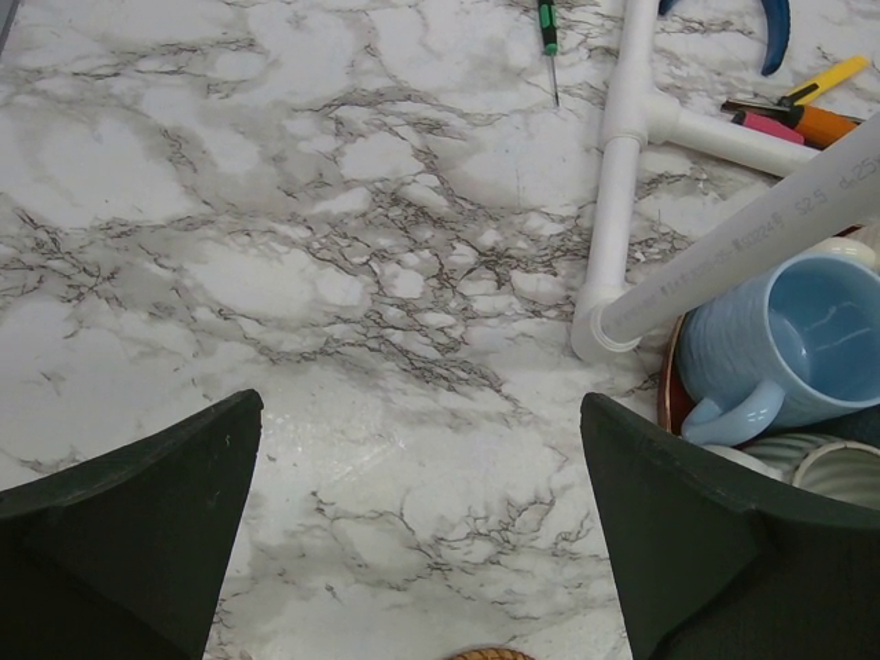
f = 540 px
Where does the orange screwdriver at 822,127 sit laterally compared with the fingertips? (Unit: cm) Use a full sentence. Seen from the wrist camera, the orange screwdriver at 822,127 is offset from the fingertips by 30.6 centimeters right.
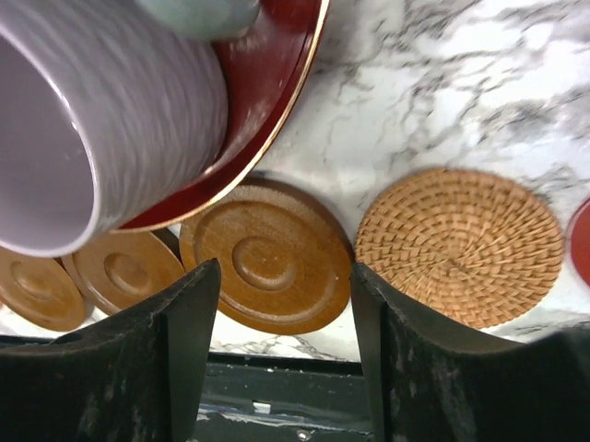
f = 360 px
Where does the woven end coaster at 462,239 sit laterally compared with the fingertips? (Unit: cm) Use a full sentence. Seen from the wrist camera, the woven end coaster at 462,239 is offset from the fingertips by 8.8 centimeters right.
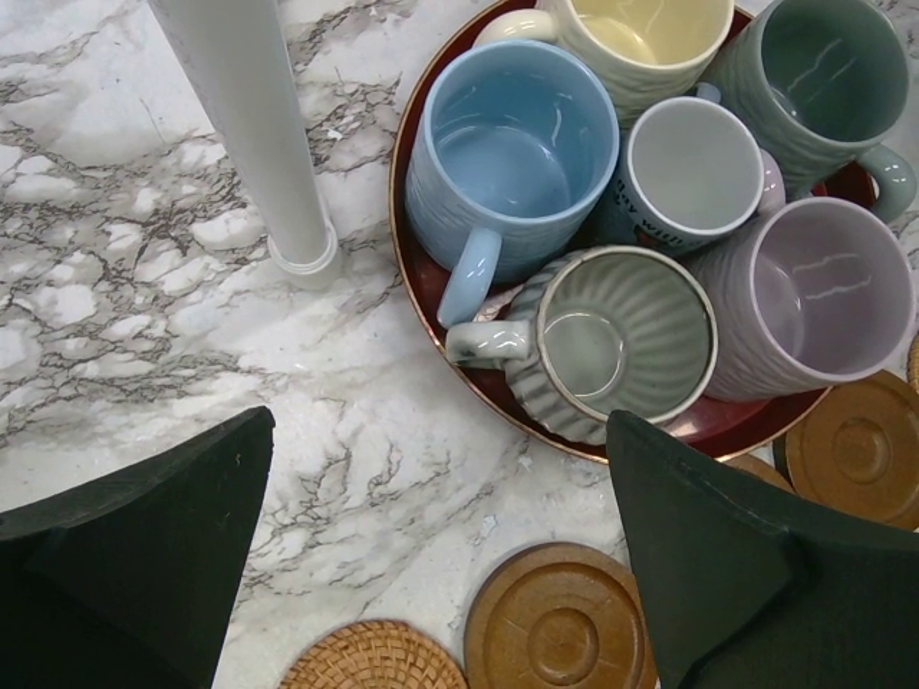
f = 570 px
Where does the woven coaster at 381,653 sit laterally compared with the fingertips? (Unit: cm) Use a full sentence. Seen from the wrist camera, the woven coaster at 381,653 is offset from the fingertips by 3.7 centimeters left.
